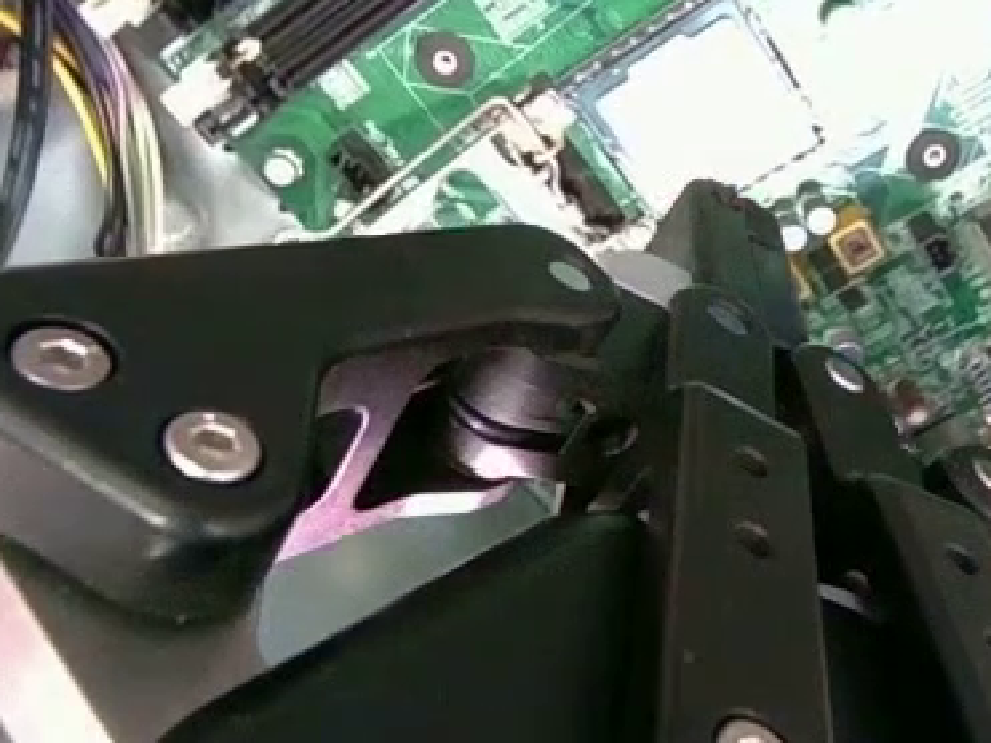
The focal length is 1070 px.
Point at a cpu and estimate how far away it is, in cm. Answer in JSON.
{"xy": [695, 94], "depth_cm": 21.9}
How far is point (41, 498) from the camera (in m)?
0.067
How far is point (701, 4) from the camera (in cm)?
21.1
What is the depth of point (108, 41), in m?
0.217
